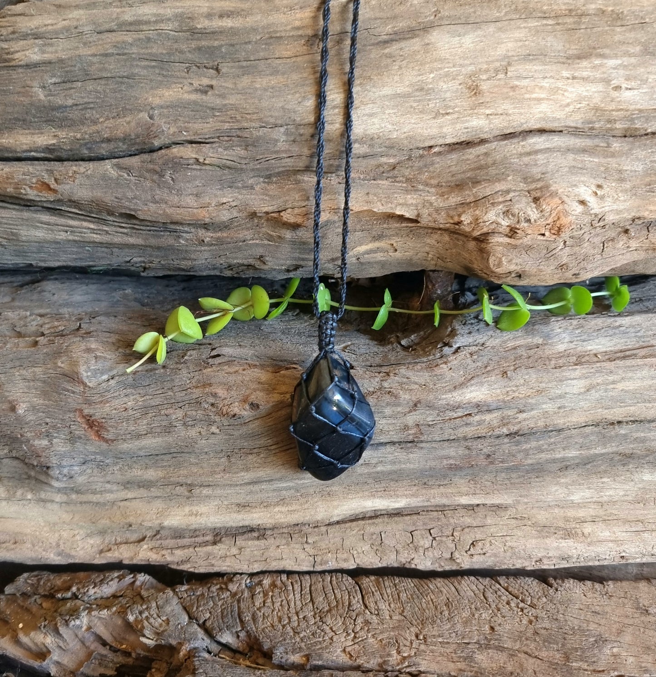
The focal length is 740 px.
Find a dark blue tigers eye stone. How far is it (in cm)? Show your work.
Pixel: (330, 418)
Edge pixels: (328, 352), (331, 478)
Span in pixels = √((331 − 328)² + (478 − 352)²) = 126 px
Actual span ≈ 3.5 cm
Depth = focal length × actual span / span in pixels = 740 × 3.5 / 126 = 20.6 cm
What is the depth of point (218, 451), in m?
0.223
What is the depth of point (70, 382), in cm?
21.2
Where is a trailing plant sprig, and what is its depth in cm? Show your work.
Pixel: (261, 306)
Edge pixels: (136, 340), (628, 296)
Span in pixels = √((628 − 136)² + (340 − 296)²) = 494 px
Actual span ≈ 14.3 cm
Depth = focal length × actual span / span in pixels = 740 × 14.3 / 494 = 21.4 cm
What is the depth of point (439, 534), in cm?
23.3
